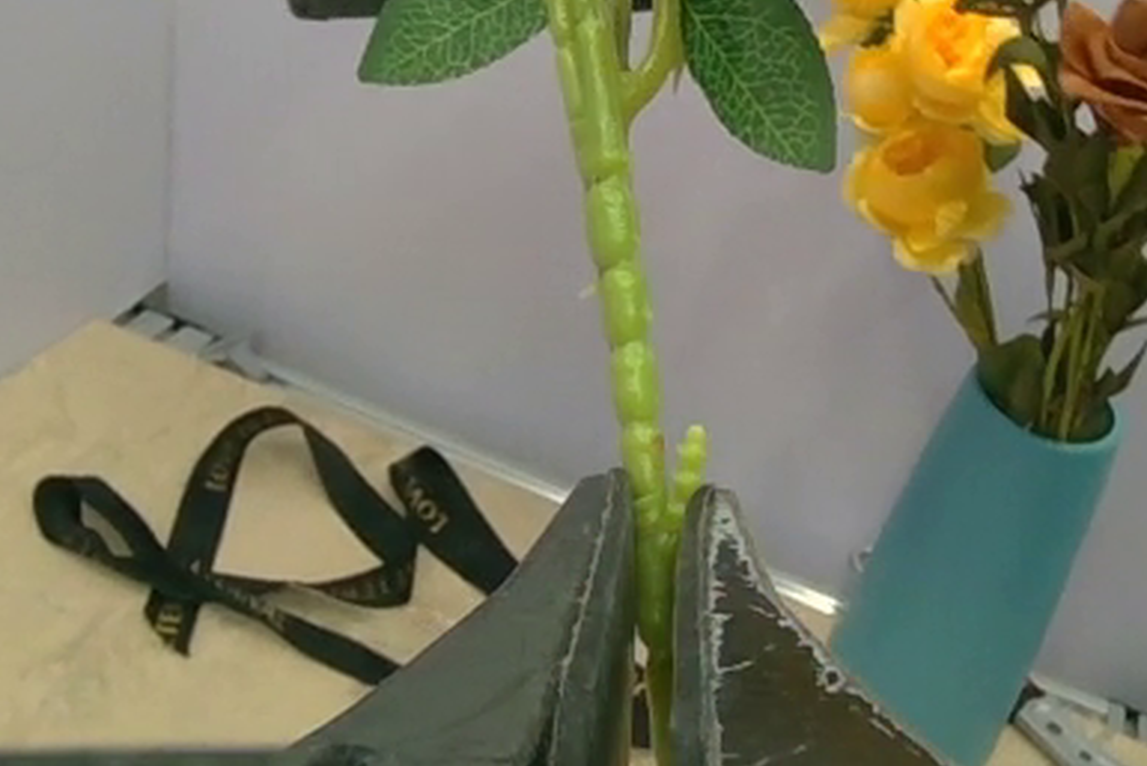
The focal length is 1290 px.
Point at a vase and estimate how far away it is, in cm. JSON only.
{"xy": [960, 579], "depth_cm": 57.9}
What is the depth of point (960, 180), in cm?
47.8
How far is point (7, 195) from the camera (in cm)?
68.3
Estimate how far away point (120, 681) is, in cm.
58.0
